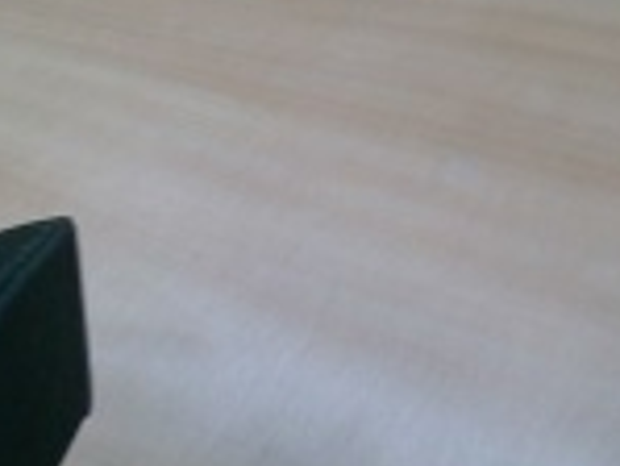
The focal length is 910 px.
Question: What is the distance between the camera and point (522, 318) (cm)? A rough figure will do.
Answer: 14cm.

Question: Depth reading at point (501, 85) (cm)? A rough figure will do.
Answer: 17cm.

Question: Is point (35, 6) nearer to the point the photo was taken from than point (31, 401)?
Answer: No.

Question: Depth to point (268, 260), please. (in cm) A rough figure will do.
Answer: 14cm.

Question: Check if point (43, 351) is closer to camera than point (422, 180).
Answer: Yes.

